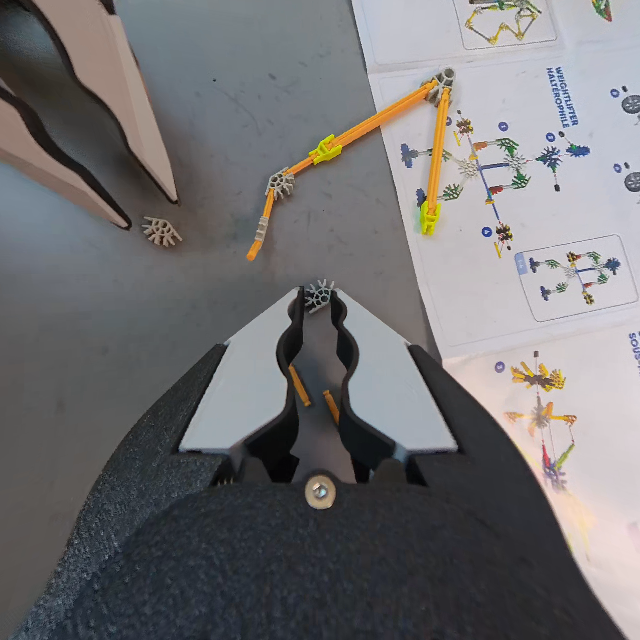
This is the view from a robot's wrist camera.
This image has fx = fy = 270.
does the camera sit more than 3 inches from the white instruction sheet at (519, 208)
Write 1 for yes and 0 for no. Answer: 1
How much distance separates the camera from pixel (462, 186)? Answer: 6.8 inches.
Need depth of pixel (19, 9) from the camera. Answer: 6.3 inches.
